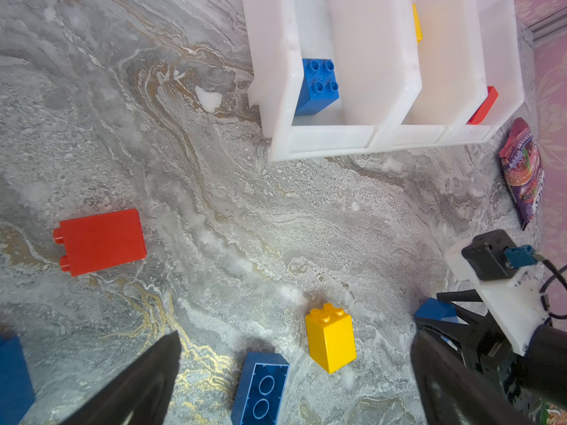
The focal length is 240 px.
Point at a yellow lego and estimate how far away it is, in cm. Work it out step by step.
Location: (327, 321)
Endpoints: (308, 341), (353, 335)
Span in the image = √((353 - 308)² + (341 - 335)²) = 45 px
Real span ≈ 4.2 cm
Depth = focal length × real span / span in the image = 240 × 4.2 / 45 = 22.4 cm
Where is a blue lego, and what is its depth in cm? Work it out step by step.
Location: (256, 407)
Endpoints: (238, 385), (282, 395)
Span in the image = √((282 - 238)² + (395 - 385)²) = 45 px
Real span ≈ 3.7 cm
Depth = focal length × real span / span in the image = 240 × 3.7 / 45 = 19.7 cm
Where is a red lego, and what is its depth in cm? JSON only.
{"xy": [103, 240], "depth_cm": 14.9}
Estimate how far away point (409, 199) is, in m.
0.318
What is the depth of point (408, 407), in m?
0.299
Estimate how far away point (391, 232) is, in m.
0.299
